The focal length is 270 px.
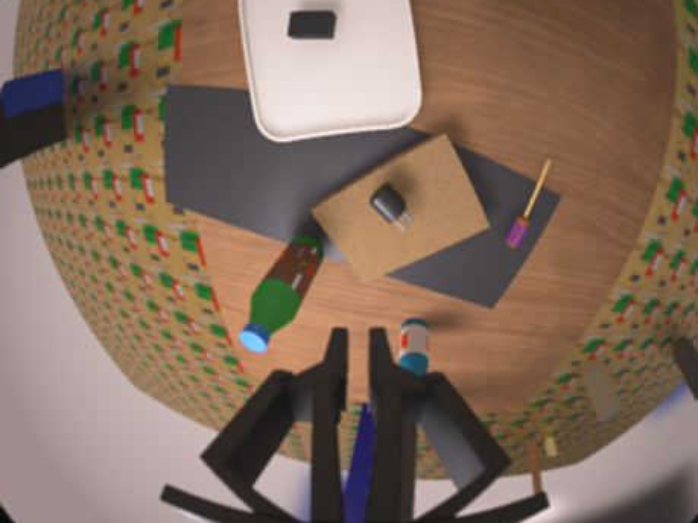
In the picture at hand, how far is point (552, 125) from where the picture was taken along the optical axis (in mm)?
229

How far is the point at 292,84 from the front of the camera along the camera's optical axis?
0.872ft

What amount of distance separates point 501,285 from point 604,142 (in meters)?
0.263

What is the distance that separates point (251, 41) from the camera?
23.9 cm

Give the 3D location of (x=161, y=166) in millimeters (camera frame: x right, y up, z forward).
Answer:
(-950, 470, 1078)

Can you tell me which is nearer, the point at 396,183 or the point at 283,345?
the point at 396,183

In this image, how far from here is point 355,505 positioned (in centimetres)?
112.4

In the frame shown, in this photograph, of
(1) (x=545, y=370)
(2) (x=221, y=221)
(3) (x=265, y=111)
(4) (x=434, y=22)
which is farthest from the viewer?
(1) (x=545, y=370)

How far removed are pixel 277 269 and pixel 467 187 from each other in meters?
0.238

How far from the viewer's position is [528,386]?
0.494m

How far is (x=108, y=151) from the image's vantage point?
1.081m

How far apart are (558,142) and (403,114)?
20.0 centimetres

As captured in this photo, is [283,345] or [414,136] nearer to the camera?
[414,136]

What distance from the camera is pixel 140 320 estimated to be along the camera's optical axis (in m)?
2.012

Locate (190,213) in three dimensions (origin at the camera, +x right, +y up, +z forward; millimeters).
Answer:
(-807, 237, 1198)

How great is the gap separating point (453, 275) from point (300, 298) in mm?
218

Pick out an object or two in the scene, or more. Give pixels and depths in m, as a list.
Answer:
- screwdriver (522, 218): 0.287 m
- charger (390, 204): 0.265 m
- box (428, 204): 0.293 m
- tray (341, 67): 0.247 m
- bottle (282, 291): 0.285 m
- block (312, 25): 0.206 m

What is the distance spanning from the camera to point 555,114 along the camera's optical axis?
22.1 cm
